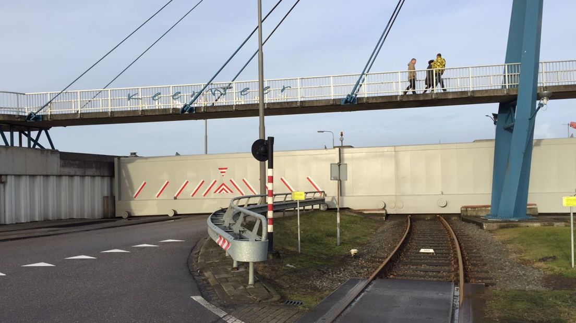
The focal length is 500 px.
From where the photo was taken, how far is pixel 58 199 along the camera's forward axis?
86.6 feet

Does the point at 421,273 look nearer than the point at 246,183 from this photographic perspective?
Yes

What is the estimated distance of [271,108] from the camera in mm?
22031

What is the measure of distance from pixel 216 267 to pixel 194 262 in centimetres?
119

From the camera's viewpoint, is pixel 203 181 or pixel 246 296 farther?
pixel 203 181

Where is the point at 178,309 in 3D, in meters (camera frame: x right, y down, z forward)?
(-1.50, 2.02, 6.88)

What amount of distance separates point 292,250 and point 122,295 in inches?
262

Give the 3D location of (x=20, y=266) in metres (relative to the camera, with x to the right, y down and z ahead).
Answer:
(-5.44, 2.15, 10.22)

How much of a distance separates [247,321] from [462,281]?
444 cm

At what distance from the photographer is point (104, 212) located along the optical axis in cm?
2947

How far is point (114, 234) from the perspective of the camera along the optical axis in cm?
1767

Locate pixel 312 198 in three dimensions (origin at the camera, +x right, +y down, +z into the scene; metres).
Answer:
(1.21, 1.81, 24.48)

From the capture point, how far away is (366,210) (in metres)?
25.4

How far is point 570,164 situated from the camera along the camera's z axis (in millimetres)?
23375

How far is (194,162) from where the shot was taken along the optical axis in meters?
28.7

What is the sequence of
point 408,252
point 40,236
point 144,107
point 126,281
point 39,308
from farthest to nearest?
point 144,107 > point 40,236 > point 408,252 > point 126,281 > point 39,308

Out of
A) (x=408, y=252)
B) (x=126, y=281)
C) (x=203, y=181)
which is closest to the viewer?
(x=126, y=281)

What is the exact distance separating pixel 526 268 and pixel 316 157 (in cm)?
1687

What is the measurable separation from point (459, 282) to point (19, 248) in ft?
36.8

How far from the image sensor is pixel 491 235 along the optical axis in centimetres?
1686

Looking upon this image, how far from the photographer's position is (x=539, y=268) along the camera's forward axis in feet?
35.2

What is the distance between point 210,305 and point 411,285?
3790 mm

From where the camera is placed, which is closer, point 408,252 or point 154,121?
point 408,252
